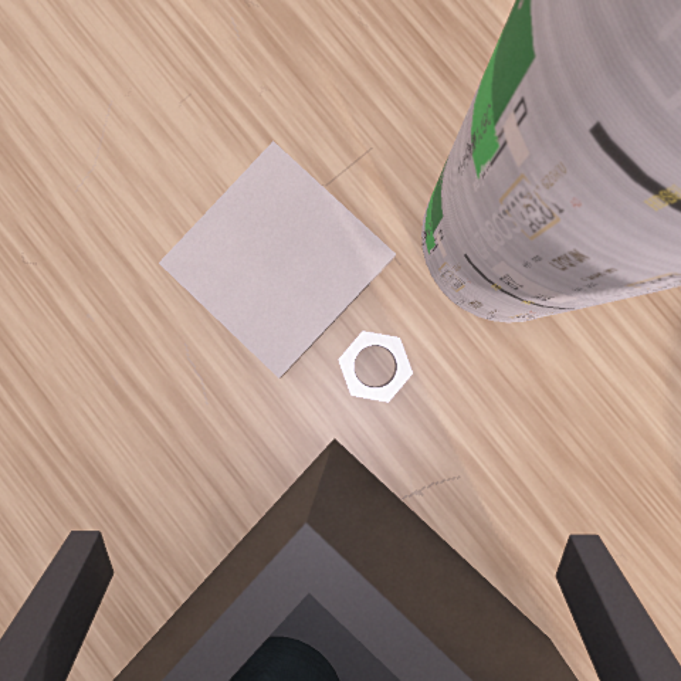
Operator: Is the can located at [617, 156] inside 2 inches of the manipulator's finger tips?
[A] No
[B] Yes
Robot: [A]
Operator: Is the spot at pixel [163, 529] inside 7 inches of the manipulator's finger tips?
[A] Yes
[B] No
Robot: [A]
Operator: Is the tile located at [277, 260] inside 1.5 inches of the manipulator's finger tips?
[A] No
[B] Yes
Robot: [A]
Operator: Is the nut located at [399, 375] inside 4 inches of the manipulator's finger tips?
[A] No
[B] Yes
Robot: [B]
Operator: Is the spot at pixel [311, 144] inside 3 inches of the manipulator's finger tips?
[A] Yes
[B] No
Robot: [B]
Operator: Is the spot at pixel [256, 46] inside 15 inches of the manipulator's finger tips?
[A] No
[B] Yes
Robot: [B]
